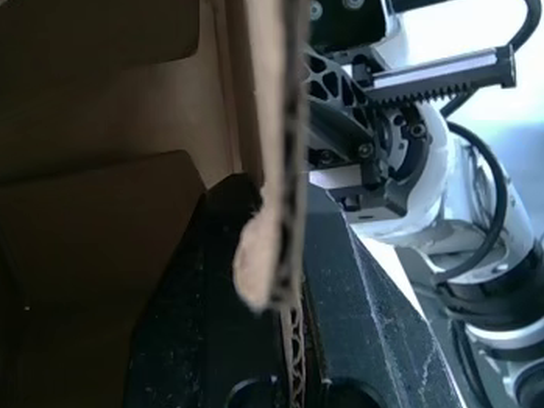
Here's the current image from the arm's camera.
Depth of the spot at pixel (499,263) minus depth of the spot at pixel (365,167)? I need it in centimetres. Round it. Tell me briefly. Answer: by 12 centimetres
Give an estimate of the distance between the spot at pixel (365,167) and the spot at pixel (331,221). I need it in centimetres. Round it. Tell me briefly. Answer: Around 14 centimetres, point to point.
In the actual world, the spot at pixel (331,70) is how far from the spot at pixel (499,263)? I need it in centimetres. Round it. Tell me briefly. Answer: They're about 17 centimetres apart.
